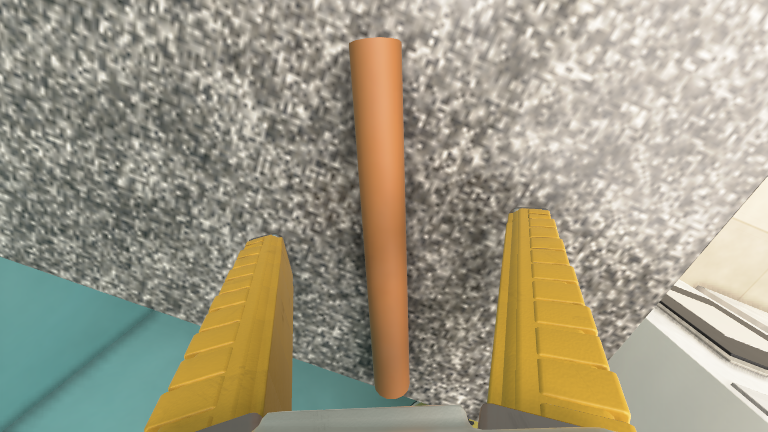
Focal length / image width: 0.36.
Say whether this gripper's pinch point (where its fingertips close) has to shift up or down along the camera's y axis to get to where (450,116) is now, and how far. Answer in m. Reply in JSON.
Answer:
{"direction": "up", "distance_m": 0.071}

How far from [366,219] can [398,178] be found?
29 mm

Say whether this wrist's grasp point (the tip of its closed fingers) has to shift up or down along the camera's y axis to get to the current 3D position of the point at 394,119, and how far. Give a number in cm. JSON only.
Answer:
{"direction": "up", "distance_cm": 6.3}

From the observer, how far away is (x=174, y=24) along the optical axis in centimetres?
16.0

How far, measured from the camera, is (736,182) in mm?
168

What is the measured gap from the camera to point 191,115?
0.175 metres

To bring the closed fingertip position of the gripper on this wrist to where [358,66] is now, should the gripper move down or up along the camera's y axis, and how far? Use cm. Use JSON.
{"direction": "up", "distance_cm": 8.6}

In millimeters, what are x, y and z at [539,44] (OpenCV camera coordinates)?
(80, -88, 152)

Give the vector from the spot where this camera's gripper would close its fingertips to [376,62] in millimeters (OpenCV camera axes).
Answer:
(-9, -86, -31)

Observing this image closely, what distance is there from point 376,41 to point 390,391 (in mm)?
211

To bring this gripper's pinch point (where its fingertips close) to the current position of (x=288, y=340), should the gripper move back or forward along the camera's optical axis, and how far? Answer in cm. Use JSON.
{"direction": "back", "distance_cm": 5.6}

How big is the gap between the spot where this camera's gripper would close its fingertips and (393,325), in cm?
5.6

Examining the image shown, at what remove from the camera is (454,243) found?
19.2 centimetres

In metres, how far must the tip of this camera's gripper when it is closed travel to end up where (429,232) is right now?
0.033

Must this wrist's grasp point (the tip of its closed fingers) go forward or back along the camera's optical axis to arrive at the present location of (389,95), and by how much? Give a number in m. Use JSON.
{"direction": "back", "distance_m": 0.025}

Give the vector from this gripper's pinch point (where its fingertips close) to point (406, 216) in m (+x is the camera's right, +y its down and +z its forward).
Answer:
(0.009, -0.015, 0.020)

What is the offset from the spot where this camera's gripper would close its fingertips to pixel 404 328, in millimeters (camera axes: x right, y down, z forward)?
(8, 58, 25)

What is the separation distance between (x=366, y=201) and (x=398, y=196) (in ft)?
0.058

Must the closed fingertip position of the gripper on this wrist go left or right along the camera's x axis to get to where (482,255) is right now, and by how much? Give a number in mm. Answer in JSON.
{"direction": "right", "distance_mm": 59}

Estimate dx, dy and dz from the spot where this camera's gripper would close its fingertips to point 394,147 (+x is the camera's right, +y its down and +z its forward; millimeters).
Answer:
(0, -50, -16)
